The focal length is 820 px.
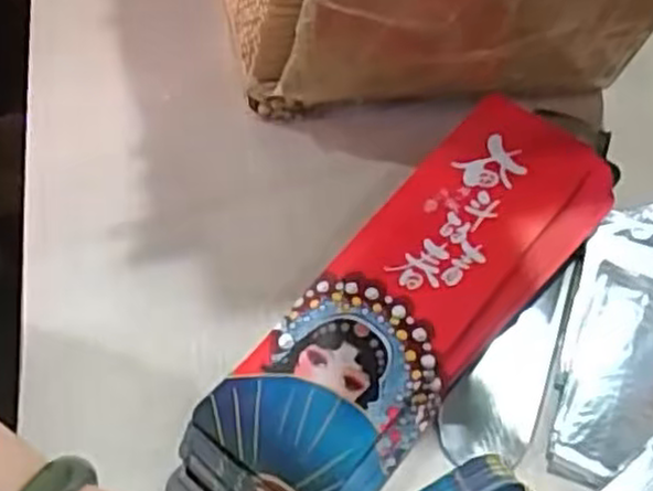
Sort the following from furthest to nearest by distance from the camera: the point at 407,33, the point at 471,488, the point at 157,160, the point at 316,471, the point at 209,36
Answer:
the point at 209,36 > the point at 157,160 > the point at 407,33 > the point at 316,471 > the point at 471,488

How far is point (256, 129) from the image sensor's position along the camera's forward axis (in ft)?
1.670

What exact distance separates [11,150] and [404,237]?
56.4cm

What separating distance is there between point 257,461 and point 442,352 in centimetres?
11.0

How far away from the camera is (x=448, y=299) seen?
440mm

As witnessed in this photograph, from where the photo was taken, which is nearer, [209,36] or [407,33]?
[407,33]

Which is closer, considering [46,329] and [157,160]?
[46,329]

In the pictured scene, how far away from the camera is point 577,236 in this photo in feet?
1.540

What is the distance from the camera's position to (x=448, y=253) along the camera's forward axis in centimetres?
45.1

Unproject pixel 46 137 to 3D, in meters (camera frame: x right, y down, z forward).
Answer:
(-0.160, -0.062, 0.471)

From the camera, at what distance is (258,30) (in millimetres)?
442

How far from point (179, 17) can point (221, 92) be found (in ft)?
0.223

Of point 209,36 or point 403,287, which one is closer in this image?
point 403,287

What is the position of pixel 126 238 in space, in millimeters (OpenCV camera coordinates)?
(-113, -4, 463)

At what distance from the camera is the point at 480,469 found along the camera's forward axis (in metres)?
0.335

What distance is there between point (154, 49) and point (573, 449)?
0.356 metres

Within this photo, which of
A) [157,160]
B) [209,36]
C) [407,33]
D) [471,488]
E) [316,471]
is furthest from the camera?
[209,36]

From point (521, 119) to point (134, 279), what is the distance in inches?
9.85

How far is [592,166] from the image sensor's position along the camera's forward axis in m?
0.490

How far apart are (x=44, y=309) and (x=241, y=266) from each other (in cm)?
10.8

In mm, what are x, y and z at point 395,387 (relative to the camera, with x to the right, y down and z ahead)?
(35, 72, 412)

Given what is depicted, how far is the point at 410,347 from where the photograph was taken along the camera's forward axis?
0.425 meters

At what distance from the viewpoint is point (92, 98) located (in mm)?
504
